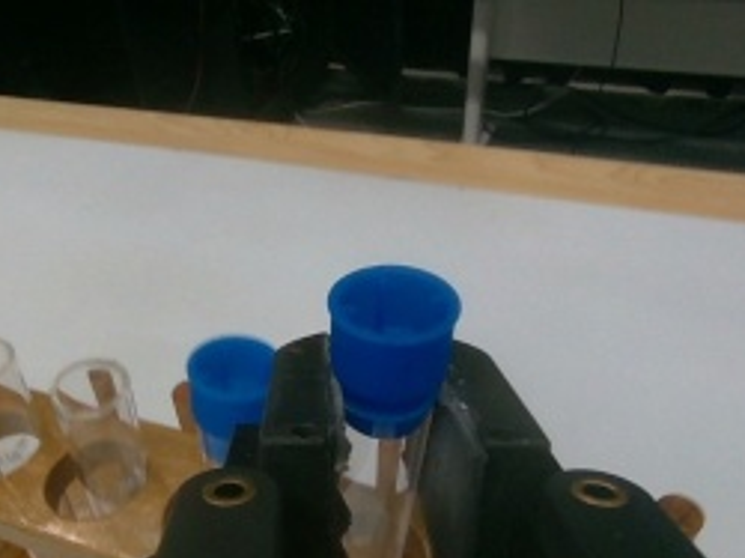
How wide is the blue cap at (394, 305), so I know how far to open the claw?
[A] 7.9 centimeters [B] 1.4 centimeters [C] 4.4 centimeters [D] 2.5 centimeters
[B] 1.4 centimeters
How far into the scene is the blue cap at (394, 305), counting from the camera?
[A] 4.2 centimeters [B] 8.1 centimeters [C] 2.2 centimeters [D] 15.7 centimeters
[B] 8.1 centimeters
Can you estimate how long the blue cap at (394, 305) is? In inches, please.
0.8 inches
